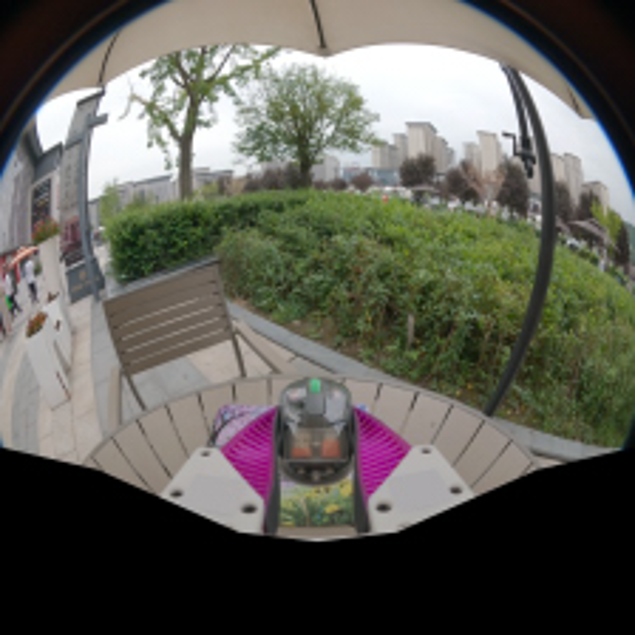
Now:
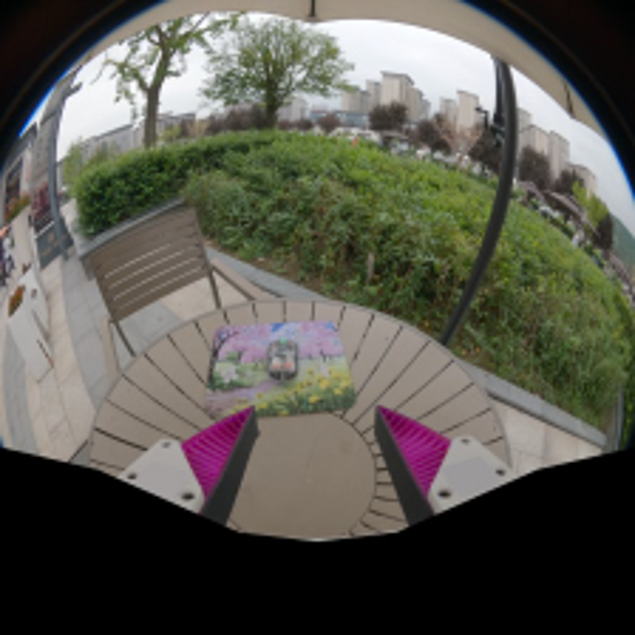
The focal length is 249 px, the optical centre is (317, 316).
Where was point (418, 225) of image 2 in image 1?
[458, 279]
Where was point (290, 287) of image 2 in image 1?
[326, 353]
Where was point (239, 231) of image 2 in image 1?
[273, 292]
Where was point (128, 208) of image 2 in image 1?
[162, 260]
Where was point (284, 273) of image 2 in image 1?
[320, 338]
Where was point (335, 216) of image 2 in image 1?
[372, 276]
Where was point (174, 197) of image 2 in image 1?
[209, 253]
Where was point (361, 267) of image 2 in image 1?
[401, 330]
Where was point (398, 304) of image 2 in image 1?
[440, 368]
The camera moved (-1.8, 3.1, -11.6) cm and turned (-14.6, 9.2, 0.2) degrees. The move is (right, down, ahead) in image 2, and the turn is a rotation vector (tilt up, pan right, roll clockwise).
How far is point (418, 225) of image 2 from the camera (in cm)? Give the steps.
Same point in image 1: (458, 279)
Lens distortion: too large to triangulate
Estimated depth ≈ 143.4 cm
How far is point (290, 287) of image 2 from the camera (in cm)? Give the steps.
Same point in image 1: (326, 353)
Lens distortion: small
With the camera's turn undone = (326, 353) rotated by (14.6, -9.2, -0.2) degrees = (286, 289)
Parallax in x = 286 - 290 = -4 px, too small to triangulate
Estimated depth ≈ 191.1 cm
